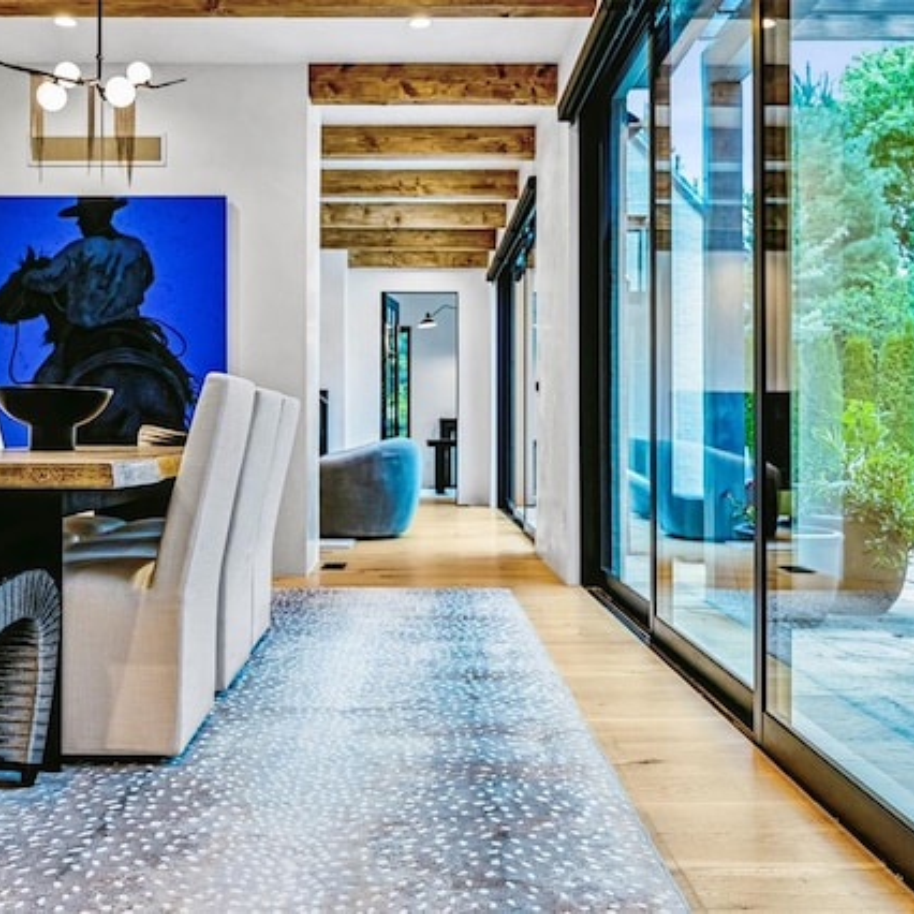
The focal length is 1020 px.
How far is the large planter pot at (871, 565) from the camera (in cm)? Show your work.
Edges: (855, 516), (855, 615)
Actual size ≈ 19.6 cm
Size in pixels = 615 - 516 = 99 px
Depth = focal length · actual size / size in pixels = 1020 · 19.6 / 99 = 201.9 cm
